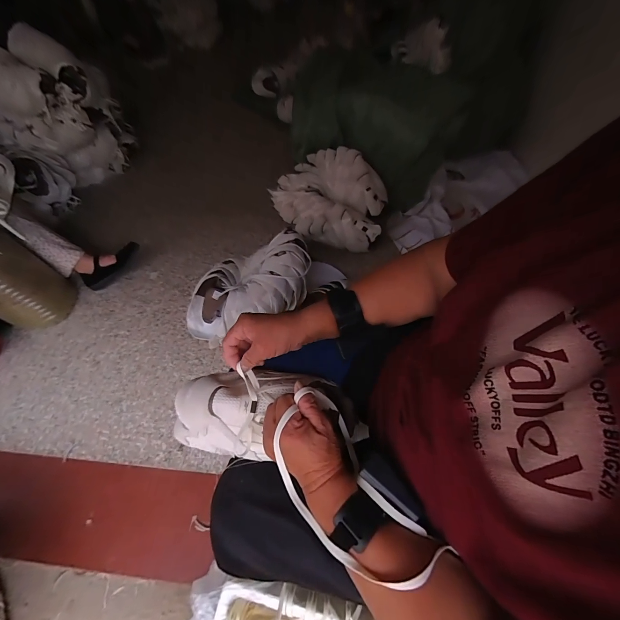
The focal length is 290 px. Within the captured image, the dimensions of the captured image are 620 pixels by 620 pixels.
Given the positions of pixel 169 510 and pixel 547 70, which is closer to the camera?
pixel 169 510

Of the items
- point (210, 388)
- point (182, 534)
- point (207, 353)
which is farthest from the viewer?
point (207, 353)

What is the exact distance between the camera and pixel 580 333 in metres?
0.178

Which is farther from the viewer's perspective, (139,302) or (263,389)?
(139,302)

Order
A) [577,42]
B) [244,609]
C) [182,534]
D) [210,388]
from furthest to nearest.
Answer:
[577,42] > [182,534] > [244,609] > [210,388]

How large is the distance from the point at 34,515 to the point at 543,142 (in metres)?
2.104

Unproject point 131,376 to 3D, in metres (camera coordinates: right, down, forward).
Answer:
(-0.556, 0.206, 0.892)

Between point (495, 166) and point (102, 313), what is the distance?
1.619 m

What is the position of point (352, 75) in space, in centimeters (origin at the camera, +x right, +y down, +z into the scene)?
(15.0, -83.2, 102.0)

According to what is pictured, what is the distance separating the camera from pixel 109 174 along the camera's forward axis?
1.405 meters

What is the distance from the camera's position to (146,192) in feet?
4.581

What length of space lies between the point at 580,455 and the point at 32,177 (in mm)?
1694

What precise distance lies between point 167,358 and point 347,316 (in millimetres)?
760

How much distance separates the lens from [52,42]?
115.6 centimetres

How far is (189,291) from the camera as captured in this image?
1047 mm

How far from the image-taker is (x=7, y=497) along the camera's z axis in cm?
74.5

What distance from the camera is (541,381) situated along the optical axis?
0.651ft

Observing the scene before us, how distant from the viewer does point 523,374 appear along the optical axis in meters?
0.206

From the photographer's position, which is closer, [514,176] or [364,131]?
[364,131]

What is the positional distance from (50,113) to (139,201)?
0.406 meters

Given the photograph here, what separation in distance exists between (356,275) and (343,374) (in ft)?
2.240

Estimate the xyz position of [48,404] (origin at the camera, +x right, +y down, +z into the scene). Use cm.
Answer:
(-78.3, 28.3, 86.1)

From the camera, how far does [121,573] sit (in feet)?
2.143
